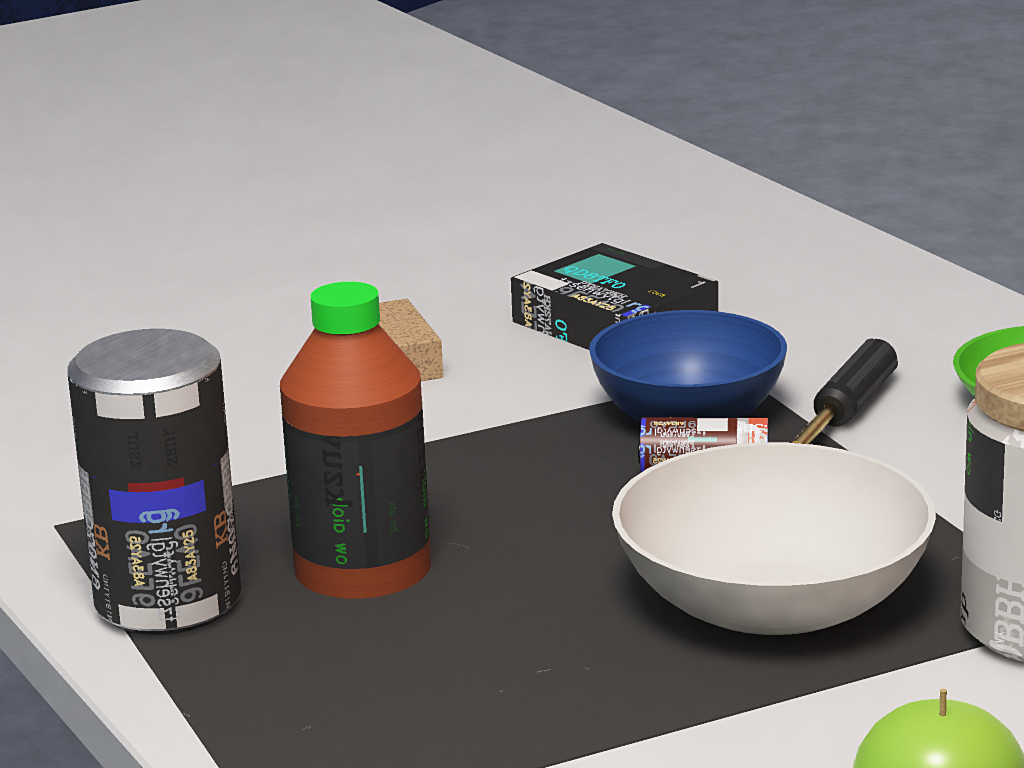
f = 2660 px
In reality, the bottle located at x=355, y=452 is 0.06 m wide.
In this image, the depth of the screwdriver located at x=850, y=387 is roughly 1.34 m.
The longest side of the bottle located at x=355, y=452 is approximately 0.14 m.
